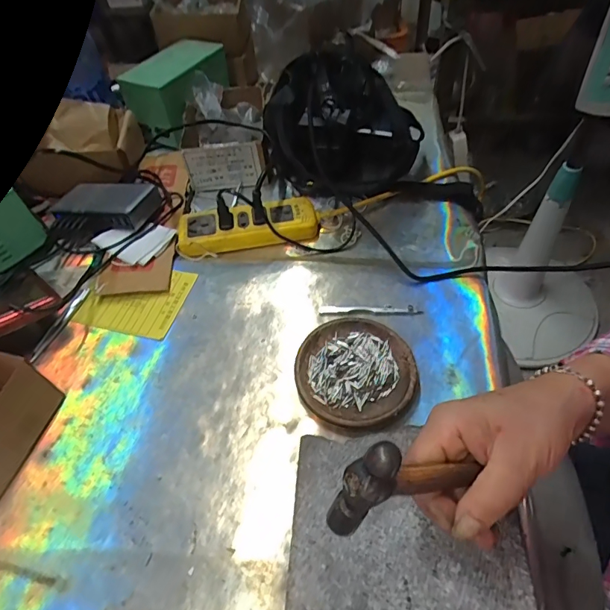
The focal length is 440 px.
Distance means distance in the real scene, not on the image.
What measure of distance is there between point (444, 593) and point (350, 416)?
15.3 centimetres

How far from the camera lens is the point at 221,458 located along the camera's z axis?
1.299 feet

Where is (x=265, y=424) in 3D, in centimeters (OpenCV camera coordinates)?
(-3.7, 11.2, 41.2)

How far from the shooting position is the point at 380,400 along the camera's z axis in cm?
40.8

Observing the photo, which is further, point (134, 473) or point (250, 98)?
point (250, 98)

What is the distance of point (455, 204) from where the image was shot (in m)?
0.58

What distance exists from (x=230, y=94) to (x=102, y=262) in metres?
0.34

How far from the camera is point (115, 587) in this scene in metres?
0.34

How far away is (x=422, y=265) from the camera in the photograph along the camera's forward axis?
51.7 cm

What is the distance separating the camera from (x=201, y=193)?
0.64m

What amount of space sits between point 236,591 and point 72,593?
128mm

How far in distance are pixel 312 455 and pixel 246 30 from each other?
81.6 centimetres

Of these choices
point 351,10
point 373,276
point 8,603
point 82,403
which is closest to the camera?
point 8,603

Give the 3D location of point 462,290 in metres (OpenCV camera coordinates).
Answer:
(0.174, -0.016, 0.487)

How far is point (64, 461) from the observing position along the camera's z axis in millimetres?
405

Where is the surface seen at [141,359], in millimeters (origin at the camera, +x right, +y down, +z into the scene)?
(-173, 58, 466)

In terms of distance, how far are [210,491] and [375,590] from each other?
162mm

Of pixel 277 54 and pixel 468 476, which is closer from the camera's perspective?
pixel 468 476

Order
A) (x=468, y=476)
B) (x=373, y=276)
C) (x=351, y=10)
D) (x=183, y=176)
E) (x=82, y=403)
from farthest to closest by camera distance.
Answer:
(x=351, y=10) → (x=183, y=176) → (x=373, y=276) → (x=82, y=403) → (x=468, y=476)

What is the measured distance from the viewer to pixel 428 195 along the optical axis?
59.5 centimetres

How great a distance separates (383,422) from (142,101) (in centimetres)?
58.6

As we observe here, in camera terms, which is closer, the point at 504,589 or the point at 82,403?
the point at 504,589

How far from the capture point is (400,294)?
0.48m
